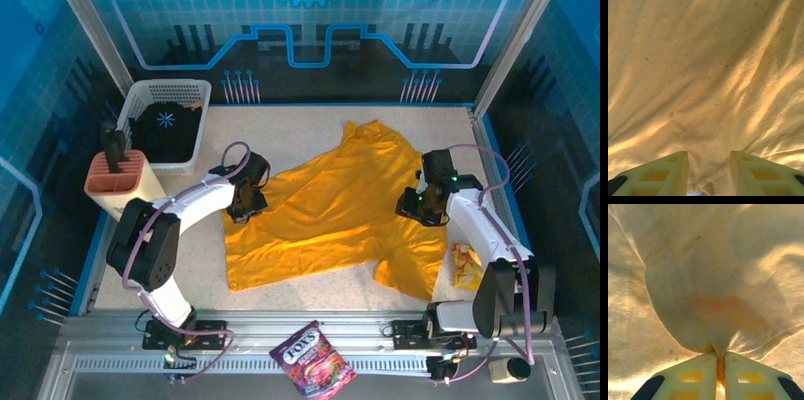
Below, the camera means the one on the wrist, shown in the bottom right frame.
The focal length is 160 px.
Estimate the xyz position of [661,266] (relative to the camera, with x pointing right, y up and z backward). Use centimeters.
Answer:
(-3.1, 2.5, -11.6)

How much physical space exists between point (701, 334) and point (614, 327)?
0.069 m

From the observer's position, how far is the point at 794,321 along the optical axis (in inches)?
5.17

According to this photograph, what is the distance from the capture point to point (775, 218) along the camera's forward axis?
0.113 meters

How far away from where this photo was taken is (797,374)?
0.469 ft

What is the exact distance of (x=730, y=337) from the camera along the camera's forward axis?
0.121 m

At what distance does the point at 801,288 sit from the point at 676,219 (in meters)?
0.110

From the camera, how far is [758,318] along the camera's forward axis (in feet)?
0.421

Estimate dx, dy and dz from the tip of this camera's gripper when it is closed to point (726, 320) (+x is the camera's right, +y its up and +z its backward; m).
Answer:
(0.007, 0.020, -0.031)

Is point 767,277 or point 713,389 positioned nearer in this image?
point 713,389

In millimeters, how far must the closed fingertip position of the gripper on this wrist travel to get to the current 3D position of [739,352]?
35

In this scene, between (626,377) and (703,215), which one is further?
(626,377)

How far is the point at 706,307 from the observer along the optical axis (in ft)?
0.404

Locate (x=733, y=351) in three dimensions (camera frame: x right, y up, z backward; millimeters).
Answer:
(21, -38, -121)

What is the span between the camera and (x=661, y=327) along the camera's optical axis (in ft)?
0.423

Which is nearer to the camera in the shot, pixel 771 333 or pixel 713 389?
pixel 713 389

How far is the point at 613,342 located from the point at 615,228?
8.5cm

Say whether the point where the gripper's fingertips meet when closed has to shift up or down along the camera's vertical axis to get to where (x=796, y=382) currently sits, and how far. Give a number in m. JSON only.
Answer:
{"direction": "down", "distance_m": 0.043}

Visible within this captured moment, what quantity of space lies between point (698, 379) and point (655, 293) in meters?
0.070

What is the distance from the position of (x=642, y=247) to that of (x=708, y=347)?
0.276 ft

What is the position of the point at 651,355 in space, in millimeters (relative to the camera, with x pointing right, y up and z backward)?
(-45, -44, -134)

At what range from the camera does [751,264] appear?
120mm

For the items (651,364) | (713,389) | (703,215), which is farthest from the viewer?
(651,364)

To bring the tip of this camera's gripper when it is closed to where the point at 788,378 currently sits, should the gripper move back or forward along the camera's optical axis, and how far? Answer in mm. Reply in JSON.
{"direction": "back", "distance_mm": 33}

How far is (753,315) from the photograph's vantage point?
128 mm

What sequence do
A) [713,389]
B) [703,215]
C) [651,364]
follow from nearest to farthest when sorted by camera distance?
[713,389]
[703,215]
[651,364]
